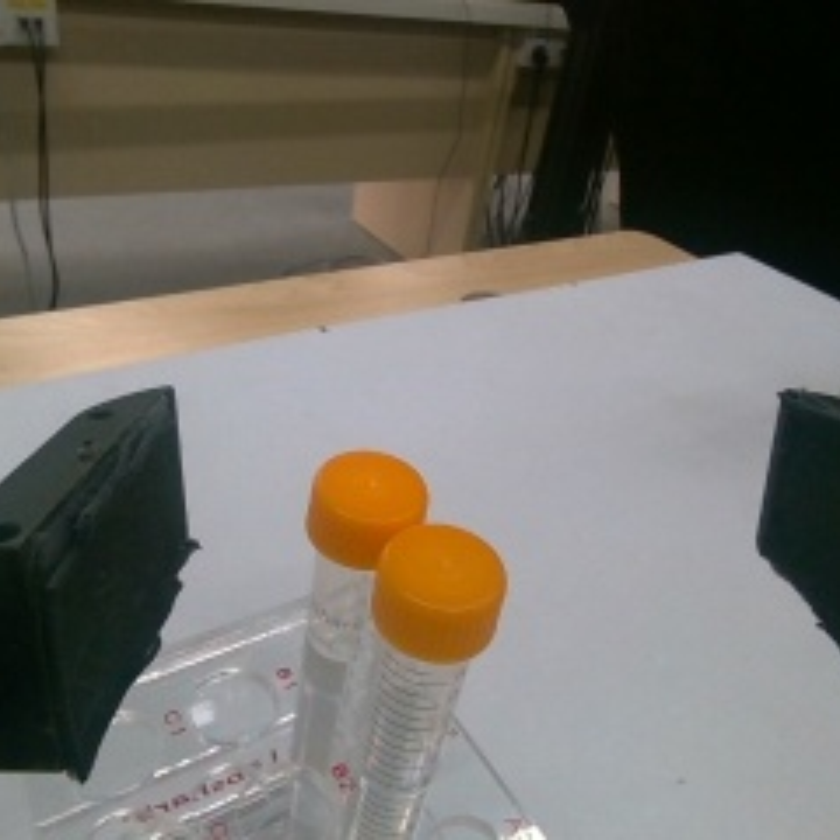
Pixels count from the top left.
how wide the orange cap at pixel 439,575 is? Give it in centimetres.
1.9 centimetres

i need the depth for the orange cap at pixel 439,575
[A] 6.1 centimetres
[B] 11.9 centimetres
B

